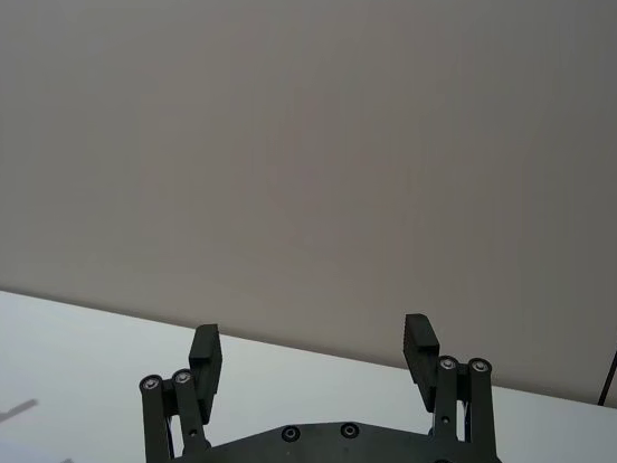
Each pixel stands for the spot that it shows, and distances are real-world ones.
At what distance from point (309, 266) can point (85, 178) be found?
25.8 centimetres

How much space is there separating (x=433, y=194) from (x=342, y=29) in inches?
6.12

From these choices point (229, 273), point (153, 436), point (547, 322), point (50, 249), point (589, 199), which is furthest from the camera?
point (50, 249)

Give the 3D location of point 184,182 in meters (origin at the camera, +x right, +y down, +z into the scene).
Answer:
(-0.123, -0.049, 0.436)

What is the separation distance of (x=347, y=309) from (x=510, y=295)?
0.501 feet

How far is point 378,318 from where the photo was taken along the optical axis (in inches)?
17.42

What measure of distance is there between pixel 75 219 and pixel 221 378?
0.806 ft

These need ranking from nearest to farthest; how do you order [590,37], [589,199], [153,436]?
1. [153,436]
2. [590,37]
3. [589,199]

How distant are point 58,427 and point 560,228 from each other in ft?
1.490

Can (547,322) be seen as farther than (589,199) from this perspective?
Yes

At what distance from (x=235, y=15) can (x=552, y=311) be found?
0.379 m

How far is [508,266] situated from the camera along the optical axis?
389 mm

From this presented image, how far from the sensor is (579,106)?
325 millimetres

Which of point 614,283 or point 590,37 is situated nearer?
point 590,37

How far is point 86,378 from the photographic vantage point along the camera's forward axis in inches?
16.76

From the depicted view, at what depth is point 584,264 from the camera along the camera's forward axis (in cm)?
37.1

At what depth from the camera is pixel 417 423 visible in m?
0.390

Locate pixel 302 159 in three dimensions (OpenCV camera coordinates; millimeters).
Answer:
(-6, -65, 396)

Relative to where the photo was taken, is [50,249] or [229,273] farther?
[50,249]

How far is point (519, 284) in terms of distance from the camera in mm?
393

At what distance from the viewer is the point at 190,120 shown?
408 mm

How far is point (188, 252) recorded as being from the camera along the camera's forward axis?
46.9 centimetres

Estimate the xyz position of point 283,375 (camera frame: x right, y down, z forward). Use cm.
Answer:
(-2.5, 14.2, 43.7)
